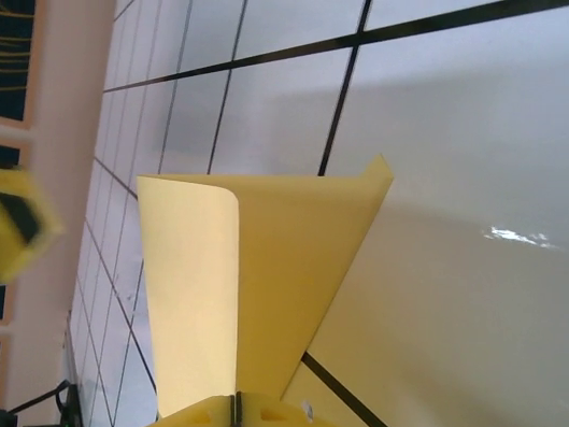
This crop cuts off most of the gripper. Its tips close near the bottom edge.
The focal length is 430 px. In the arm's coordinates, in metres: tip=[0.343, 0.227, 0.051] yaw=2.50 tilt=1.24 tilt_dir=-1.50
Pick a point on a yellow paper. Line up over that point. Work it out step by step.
Yellow paper: at (255, 247)
Where the gripper would land: (374, 415)
Offset right in the image ≈ 0.003 m
Offset up in the image ≈ 0.040 m
Image right, in the arm's axes = (cos(yaw), sin(yaw)) = (cos(2.50), sin(2.50)) = (-0.801, 0.598)
Image up, in the arm's axes = (-sin(yaw), cos(yaw)) = (-0.598, -0.801)
Move = offset right · image right + offset up · image up = 0.003 · (-0.801, 0.598) + 0.040 · (-0.598, -0.801) = (-0.026, -0.030) m
Goal = tip + move = (0.343, 0.227) + (-0.026, -0.030) = (0.317, 0.197) m
Length of the move = √((-0.026)² + (-0.030)²) = 0.040 m
Lined up to begin with (within 0.02 m)? 0.040 ≥ 0.02, so no
